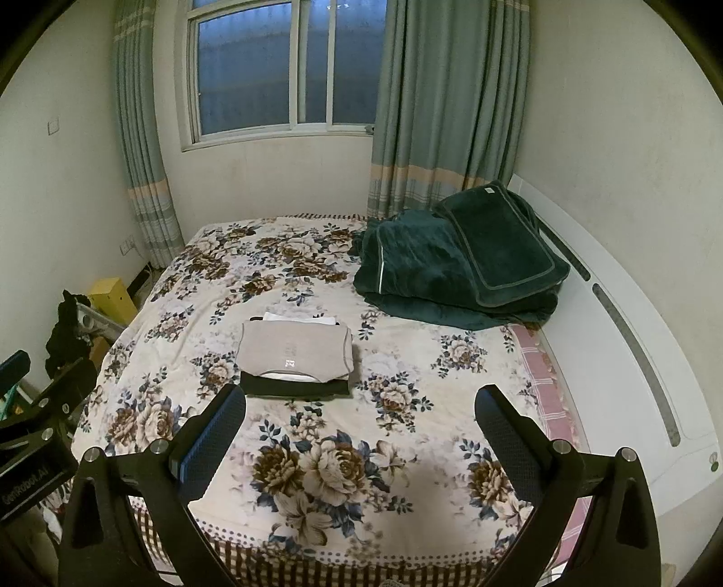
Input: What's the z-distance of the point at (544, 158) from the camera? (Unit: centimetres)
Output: 109.0
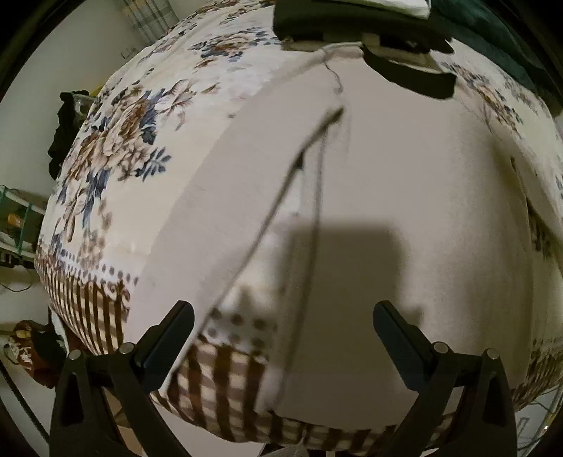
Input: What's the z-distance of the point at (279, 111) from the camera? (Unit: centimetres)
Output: 23.9
